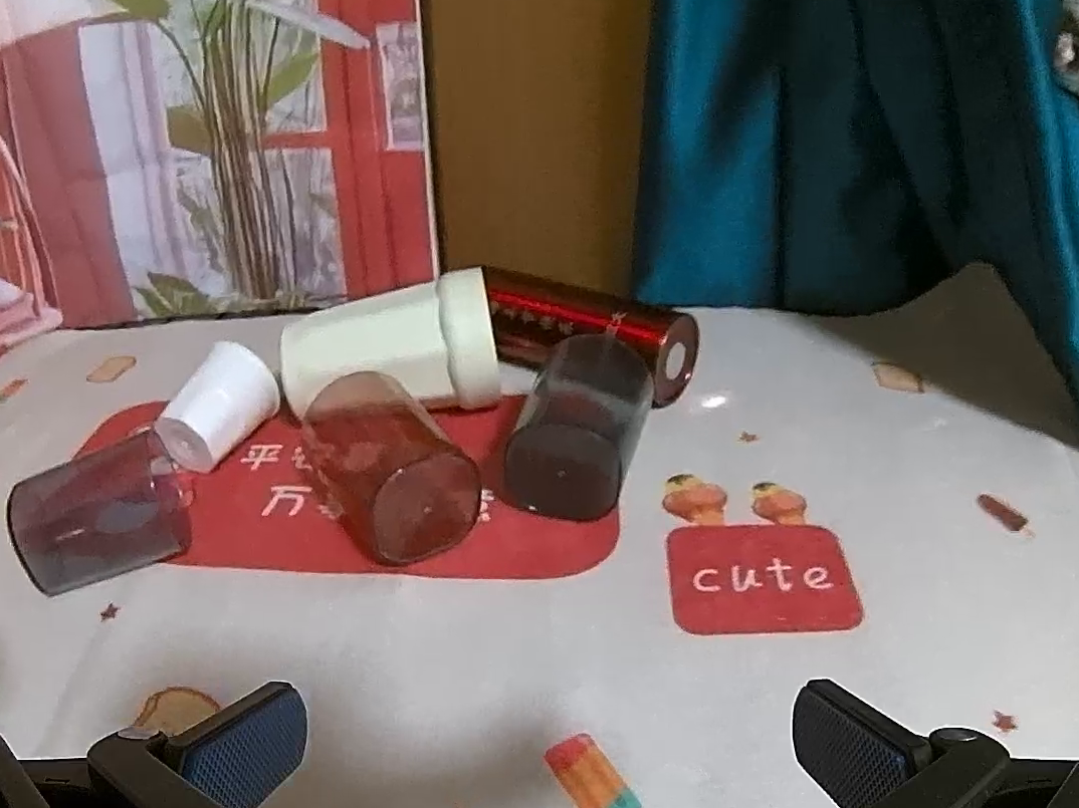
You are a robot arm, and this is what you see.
[request] is the smoky grey cup located at (581, 441) thinner than 3.3 inches across
Reply YES or NO.
[reply] YES
[request] Distance of the printed tablecloth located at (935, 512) from the lens?
[reply] The estimated depth of the printed tablecloth from the camera is 15.4 inches.
[request] Is it the blue curtain or the amber cup located at (392, 466) that's farther from the camera?
[reply] Between the amber cup located at (392, 466) and the blue curtain, the one that lies farther from the camera is the blue curtain.
